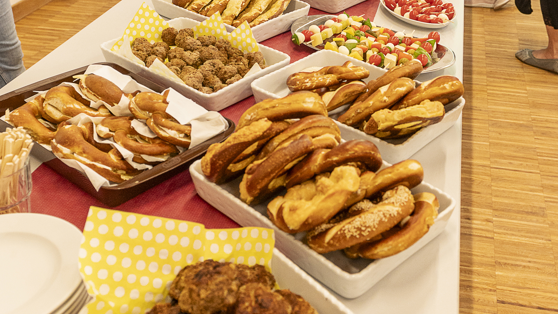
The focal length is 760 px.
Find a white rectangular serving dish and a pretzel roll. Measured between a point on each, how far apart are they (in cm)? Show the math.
White rectangular serving dish: pixel (306, 257), depth ~ 100.9 cm
Pretzel roll: pixel (363, 223), depth ~ 98.3 cm
Gap across the image ~ 8.8 cm
Depth gap = 100.9 - 98.3 = 2.6 cm
Total distance = sqrt(gap across the image**2 + depth gap**2) = sqrt(8.8**2 + 2.6**2) = 9.2 cm
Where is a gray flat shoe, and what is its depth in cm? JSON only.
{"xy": [543, 63], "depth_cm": 324.6}
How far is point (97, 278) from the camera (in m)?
0.879
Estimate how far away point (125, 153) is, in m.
1.152
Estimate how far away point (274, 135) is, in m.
1.106
